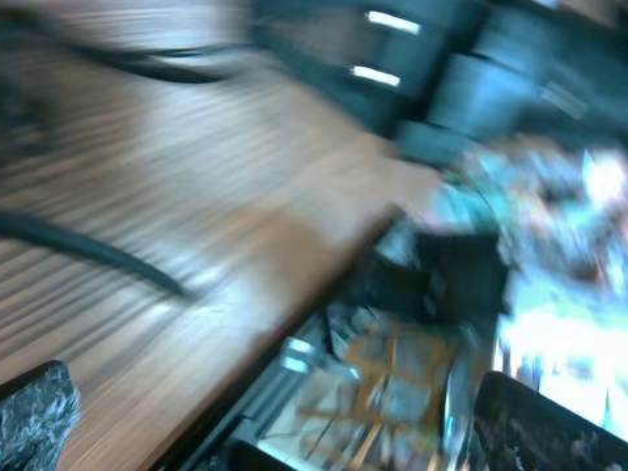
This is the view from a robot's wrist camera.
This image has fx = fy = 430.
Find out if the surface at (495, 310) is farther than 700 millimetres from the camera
nope
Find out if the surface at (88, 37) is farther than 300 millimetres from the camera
nope
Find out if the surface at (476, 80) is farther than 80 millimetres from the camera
yep
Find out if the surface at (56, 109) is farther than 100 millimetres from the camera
yep
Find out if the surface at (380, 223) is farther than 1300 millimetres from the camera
nope
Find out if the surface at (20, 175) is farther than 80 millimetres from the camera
yep
